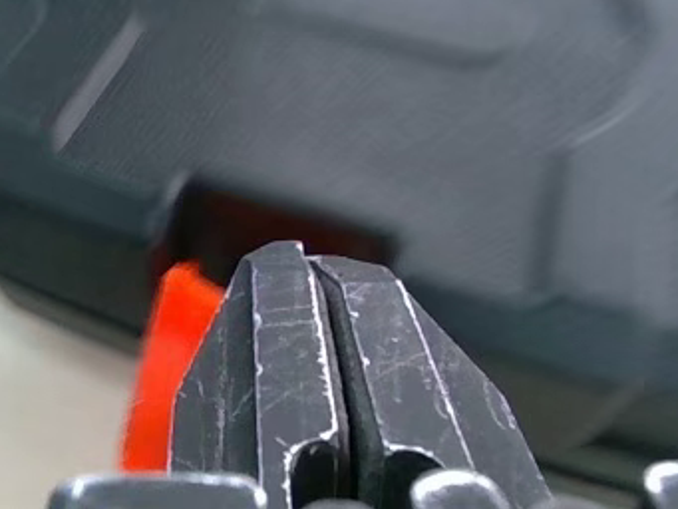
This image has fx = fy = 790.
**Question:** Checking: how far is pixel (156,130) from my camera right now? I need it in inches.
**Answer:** It's 5 inches away.

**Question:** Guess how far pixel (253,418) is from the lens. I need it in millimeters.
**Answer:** 64 millimeters, roughly.

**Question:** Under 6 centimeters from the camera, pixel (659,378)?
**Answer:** No.

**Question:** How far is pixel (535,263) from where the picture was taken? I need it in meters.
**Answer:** Pixel (535,263) sits about 0.13 meters away.

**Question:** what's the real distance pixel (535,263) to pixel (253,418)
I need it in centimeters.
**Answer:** Around 8 centimeters, point to point.

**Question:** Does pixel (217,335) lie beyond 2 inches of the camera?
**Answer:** Yes.

